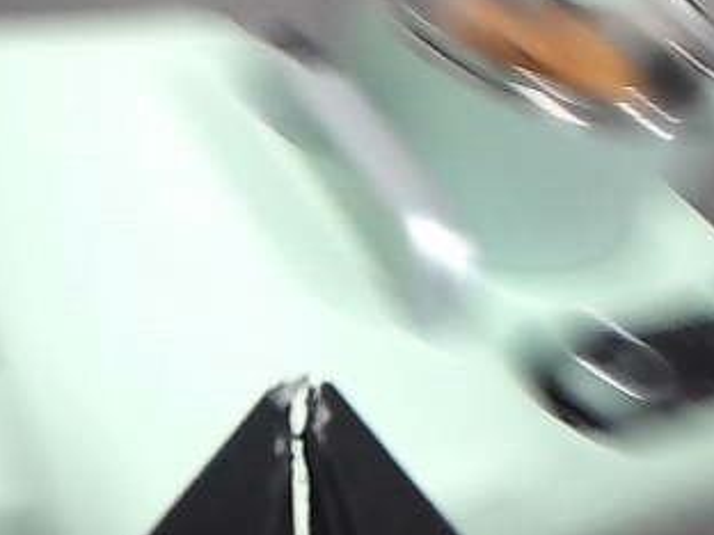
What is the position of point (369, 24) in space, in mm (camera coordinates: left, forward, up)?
(-5, 419, 100)

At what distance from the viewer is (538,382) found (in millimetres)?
390

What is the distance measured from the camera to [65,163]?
1.226 ft

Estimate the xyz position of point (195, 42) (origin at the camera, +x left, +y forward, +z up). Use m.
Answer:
(0.072, 0.455, 0.101)

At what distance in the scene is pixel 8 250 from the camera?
0.336m

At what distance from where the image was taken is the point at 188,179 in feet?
1.260

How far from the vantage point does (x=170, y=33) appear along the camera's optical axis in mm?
455

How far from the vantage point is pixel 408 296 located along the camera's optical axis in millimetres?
353

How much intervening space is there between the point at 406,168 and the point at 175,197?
85 mm

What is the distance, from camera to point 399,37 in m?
0.400

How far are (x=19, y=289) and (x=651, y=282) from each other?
0.847 feet

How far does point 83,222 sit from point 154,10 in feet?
0.977

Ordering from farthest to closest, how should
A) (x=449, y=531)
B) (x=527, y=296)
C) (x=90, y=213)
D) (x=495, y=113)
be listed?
(x=527, y=296), (x=495, y=113), (x=90, y=213), (x=449, y=531)

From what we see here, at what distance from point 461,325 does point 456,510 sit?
0.214ft

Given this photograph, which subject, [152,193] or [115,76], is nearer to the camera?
[152,193]

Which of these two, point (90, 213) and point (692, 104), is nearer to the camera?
point (90, 213)

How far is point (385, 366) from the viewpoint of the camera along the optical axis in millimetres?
342

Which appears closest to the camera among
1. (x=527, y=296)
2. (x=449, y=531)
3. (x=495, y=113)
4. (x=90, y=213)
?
(x=449, y=531)

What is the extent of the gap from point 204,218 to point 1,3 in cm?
29.7

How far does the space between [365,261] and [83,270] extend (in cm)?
9.9

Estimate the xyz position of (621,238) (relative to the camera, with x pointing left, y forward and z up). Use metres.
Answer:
(-0.109, 0.438, 0.012)

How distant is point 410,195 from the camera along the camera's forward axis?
35.2 centimetres

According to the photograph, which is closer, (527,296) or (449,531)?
(449,531)
